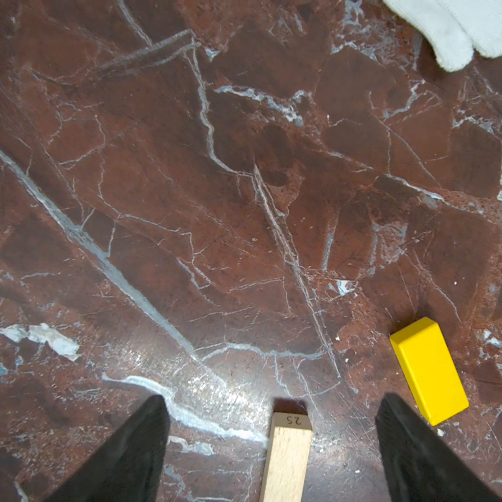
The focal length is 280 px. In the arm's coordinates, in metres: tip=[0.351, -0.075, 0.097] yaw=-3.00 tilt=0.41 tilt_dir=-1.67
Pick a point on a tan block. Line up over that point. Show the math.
Tan block: at (285, 461)
Where the gripper would land: (259, 323)
Gap right in the picture ≈ 0.016 m
Gap up in the picture ≈ -0.080 m
Picture right, in the arm's axes = (cos(yaw), sin(yaw)) = (cos(-3.00), sin(-3.00)) = (-0.990, -0.141)
Picture up, in the arm's axes = (-sin(yaw), cos(yaw)) = (0.141, -0.990)
Move = gap right × picture right + gap up × picture up = 0.016 × (-0.990, -0.141) + (-0.080) × (0.141, -0.990) = (-0.027, 0.077) m
Goal = tip + move = (0.351, -0.075) + (-0.027, 0.077) = (0.324, 0.002) m
Distance to move = √((-0.027)² + 0.077²) = 0.082 m
Lined up to begin with (within 0.02 m)? 0.082 ≥ 0.02, so no
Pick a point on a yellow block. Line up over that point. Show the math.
Yellow block: at (427, 373)
Where the gripper would land: (259, 323)
Gap right in the picture ≈ 0.107 m
Gap up in the picture ≈ -0.029 m
Picture right, in the arm's axes = (cos(yaw), sin(yaw)) = (cos(-3.00), sin(-3.00)) = (-0.990, -0.141)
Picture up, in the arm's axes = (-sin(yaw), cos(yaw)) = (0.141, -0.990)
Move = gap right × picture right + gap up × picture up = 0.107 × (-0.990, -0.141) + (-0.029) × (0.141, -0.990) = (-0.110, 0.014) m
Goal = tip + move = (0.351, -0.075) + (-0.110, 0.014) = (0.241, -0.061) m
Distance to move = √((-0.110)² + 0.014²) = 0.111 m
Lined up to begin with (within 0.02 m)? 0.111 ≥ 0.02, so no
